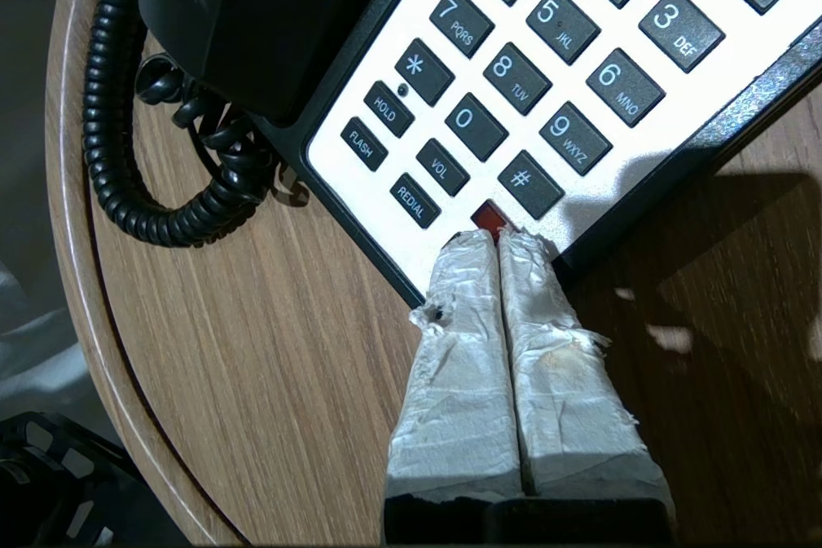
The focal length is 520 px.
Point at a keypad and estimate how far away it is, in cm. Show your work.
Pixel: (514, 76)
Edge pixels: (495, 57), (538, 100)
Apparent size = √((538 - 495)² + (100 - 57)²) = 61 px
Physical size ≈ 1.5 cm
Depth = focal length × physical size / apparent size = 520 × 1.5 / 61 = 12.8 cm
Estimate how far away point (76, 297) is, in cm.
25.5
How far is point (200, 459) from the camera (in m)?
0.248
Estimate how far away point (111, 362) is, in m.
0.252
